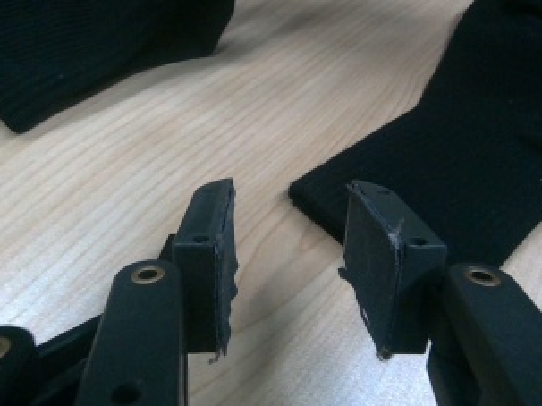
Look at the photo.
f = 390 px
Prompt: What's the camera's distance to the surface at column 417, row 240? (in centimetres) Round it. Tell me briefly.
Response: Its depth is about 8 centimeters.

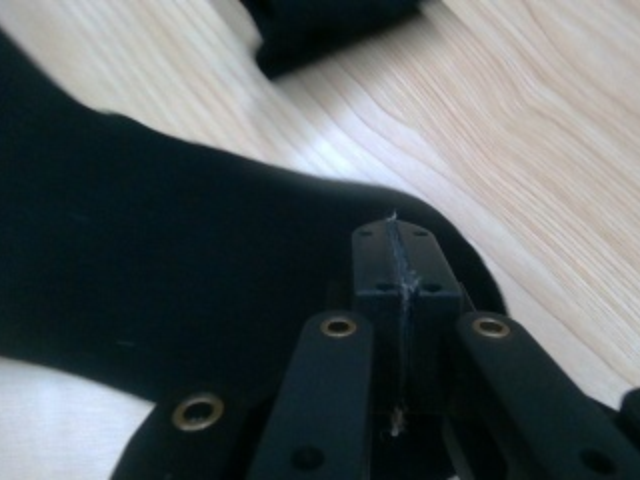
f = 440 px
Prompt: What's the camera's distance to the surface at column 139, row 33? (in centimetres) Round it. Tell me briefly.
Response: Its depth is about 17 centimeters.

